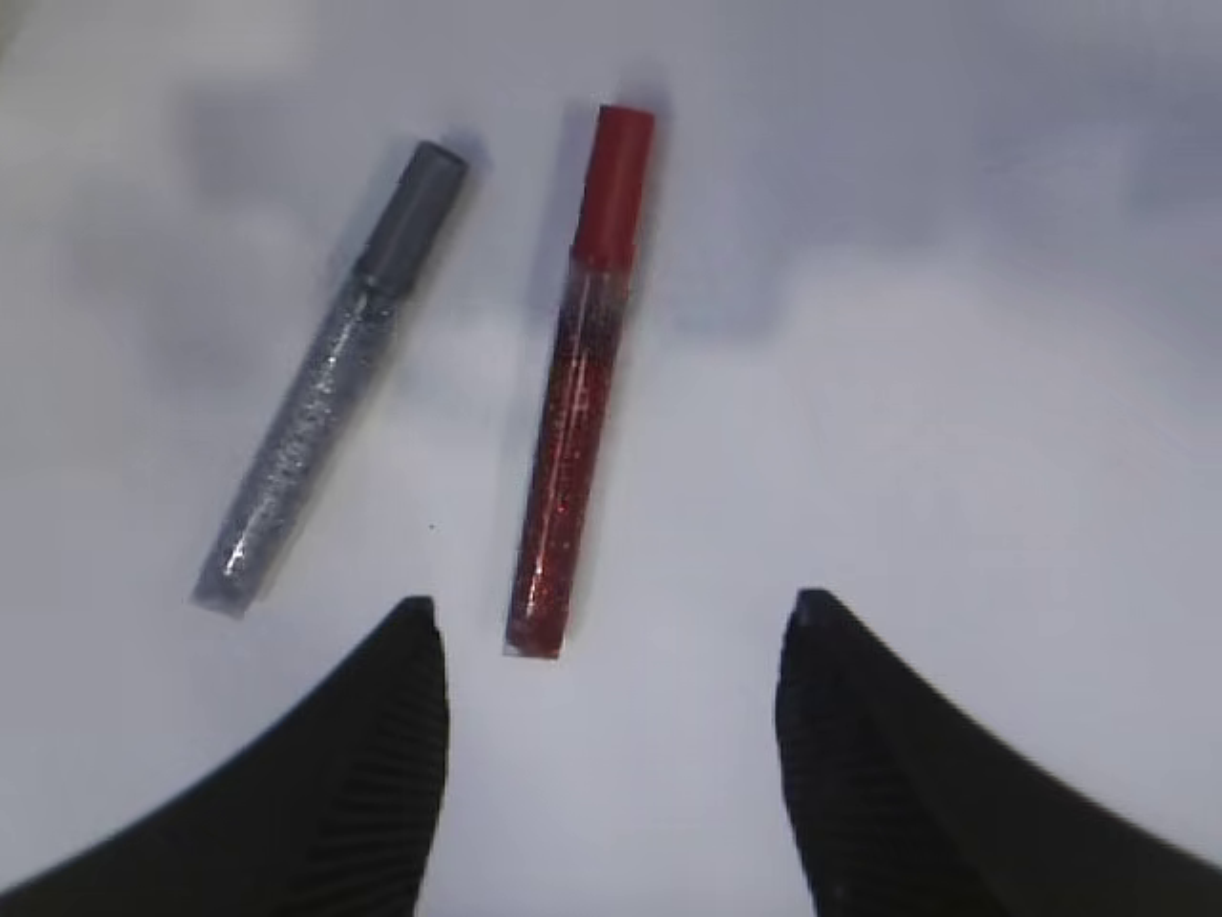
How wide is the red glue tube seen at (577, 383), so I know how far to open the claw?

1.4 centimetres

What is the real-world size of the red glue tube seen at (577, 383) at its longest?
A: 12.7 centimetres B: 7.1 centimetres

A

Please tell me the depth of the red glue tube seen at (577, 383) as seen from the camera.
A: 20.7 centimetres B: 11.6 centimetres C: 36.7 centimetres D: 6.5 centimetres

A

